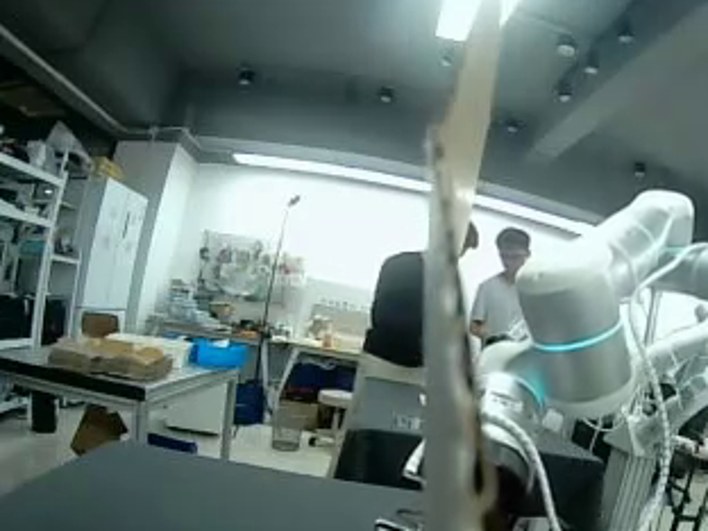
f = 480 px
Straight-line distance, the spot at pixel 527,96 to the spot at pixel 250,232? Report lengths in m. About 3.02 m
Straight-line distance, the spot at pixel 459,17 to the spot at pixel 243,400? Report lengths in m. About 3.45 m
Straight-line distance, the spot at pixel 577,71 to the spot at pixel 312,73? Report lengths in m. About 2.36 m
Which one is more distant from the lens: the spot at pixel 243,400 or the spot at pixel 577,71? The spot at pixel 243,400
Could you figure out which of the spot at pixel 312,73 and the spot at pixel 459,17 is farther away? The spot at pixel 312,73
Give me the range from the camera to the spot at pixel 631,48. Report lengths in m. About 2.46 m
Which would the camera see as farther away: the spot at pixel 250,232 or the spot at pixel 527,96? The spot at pixel 250,232
